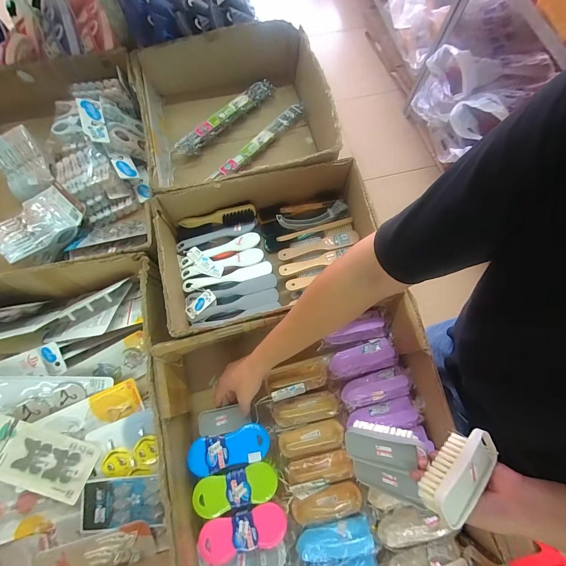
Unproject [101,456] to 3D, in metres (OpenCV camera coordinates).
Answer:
(-0.334, 0.319, 0.540)

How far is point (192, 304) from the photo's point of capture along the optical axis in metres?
0.638

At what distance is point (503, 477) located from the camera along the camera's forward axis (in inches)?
14.30

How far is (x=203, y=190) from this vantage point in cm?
62.1

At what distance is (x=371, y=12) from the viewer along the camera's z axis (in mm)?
1805

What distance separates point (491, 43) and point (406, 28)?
411 mm

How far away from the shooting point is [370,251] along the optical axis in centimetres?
38.0

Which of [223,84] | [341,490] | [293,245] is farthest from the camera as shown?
[223,84]

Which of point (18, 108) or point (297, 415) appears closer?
point (297, 415)

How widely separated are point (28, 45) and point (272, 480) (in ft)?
3.871

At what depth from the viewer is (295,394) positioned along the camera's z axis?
0.606 m

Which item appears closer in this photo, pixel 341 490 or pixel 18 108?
pixel 341 490

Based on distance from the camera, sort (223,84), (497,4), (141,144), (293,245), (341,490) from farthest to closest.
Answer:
(497,4)
(223,84)
(141,144)
(293,245)
(341,490)

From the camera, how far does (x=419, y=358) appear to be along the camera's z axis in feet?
1.862

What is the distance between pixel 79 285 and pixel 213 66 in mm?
683

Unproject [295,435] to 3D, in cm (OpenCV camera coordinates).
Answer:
(2.4, 30.1, 57.9)

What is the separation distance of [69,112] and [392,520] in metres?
1.127

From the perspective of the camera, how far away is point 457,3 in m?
1.272

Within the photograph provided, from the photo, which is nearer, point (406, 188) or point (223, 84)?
point (223, 84)

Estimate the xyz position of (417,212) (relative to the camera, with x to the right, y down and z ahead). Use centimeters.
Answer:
(13.9, -7.3, 30.3)

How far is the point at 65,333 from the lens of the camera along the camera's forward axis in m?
0.589

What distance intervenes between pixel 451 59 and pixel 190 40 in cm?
129.5

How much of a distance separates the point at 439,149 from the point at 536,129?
1.650 meters
